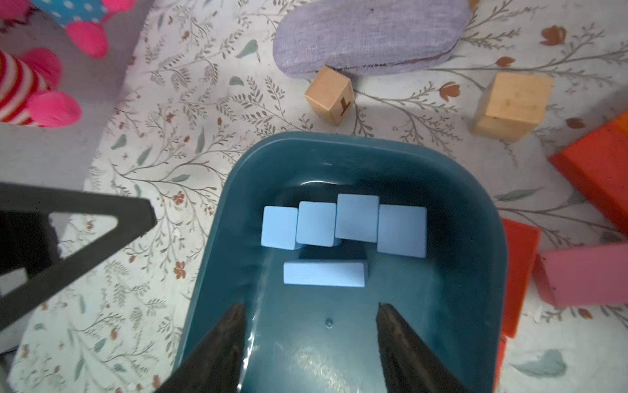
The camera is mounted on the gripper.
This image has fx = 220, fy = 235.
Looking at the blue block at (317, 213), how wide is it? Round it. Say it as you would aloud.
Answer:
Three centimetres
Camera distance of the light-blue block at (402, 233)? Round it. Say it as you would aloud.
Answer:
Fourteen centimetres
